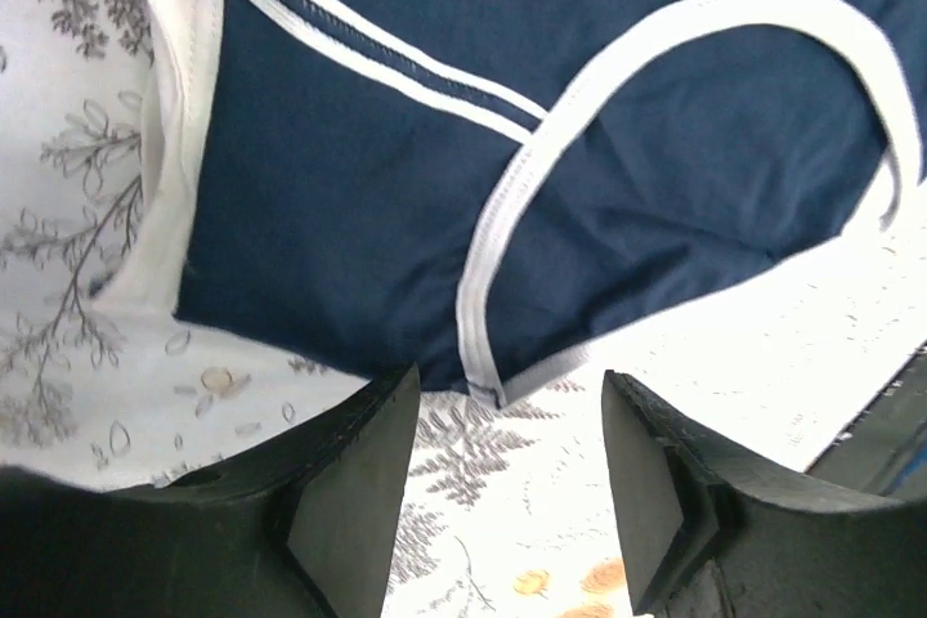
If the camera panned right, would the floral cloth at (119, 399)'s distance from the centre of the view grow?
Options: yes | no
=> yes
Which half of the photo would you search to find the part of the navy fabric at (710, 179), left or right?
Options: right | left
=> right
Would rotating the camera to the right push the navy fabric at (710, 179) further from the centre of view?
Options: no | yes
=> no
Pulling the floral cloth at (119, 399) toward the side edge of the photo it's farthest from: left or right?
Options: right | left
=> right
